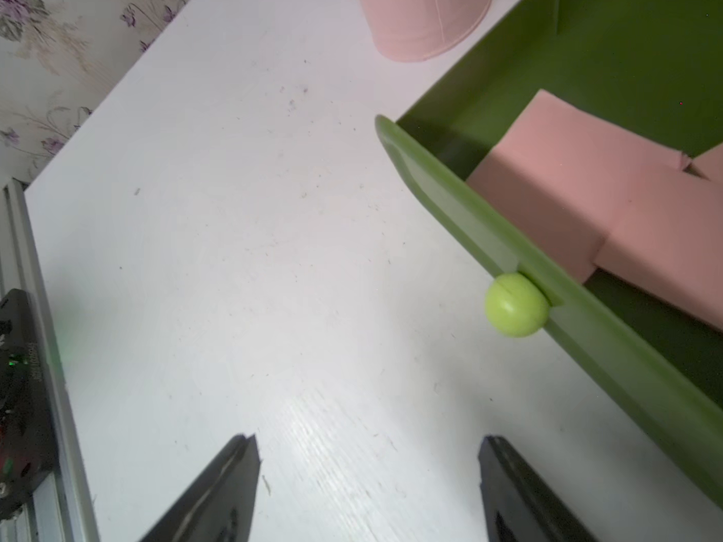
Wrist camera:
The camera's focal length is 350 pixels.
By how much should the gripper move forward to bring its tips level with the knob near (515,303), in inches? 1.8in
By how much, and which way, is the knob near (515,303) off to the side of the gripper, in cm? 5.7cm right
